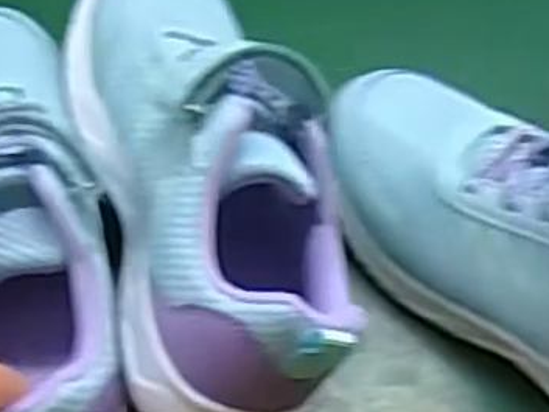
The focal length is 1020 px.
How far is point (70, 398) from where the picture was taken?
0.34 metres

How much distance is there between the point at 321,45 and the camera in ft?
3.65

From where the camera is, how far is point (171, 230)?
373 mm

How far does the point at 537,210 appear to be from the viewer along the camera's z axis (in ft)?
1.35

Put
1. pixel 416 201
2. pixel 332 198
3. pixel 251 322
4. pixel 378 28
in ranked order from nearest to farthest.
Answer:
1. pixel 251 322
2. pixel 332 198
3. pixel 416 201
4. pixel 378 28

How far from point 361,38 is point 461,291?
0.71 metres

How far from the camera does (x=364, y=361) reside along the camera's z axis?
1.435 feet

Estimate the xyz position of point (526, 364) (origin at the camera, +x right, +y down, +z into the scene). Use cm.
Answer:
(10.5, 6.7, 43.0)

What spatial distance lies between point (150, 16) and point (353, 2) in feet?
2.26

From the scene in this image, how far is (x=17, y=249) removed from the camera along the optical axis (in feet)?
1.25

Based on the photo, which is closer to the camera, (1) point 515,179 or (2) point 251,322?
(2) point 251,322

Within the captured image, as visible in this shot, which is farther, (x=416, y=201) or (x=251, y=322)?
(x=416, y=201)

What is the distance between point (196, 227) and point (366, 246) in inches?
4.44

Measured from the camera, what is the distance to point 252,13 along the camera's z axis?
1.10 meters

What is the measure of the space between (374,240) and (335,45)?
2.249 ft

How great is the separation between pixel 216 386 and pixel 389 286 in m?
0.12

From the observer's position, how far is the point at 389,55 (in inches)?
43.77

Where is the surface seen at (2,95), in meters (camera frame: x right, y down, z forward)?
(-0.116, -0.047, 0.433)

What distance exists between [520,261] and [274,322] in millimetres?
120

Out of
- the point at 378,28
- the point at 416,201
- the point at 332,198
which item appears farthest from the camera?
the point at 378,28

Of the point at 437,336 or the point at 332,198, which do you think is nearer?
the point at 332,198

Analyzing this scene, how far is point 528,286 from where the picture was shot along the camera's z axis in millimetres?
410

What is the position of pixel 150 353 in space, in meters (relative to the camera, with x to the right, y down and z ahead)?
(-0.046, 0.055, 0.375)
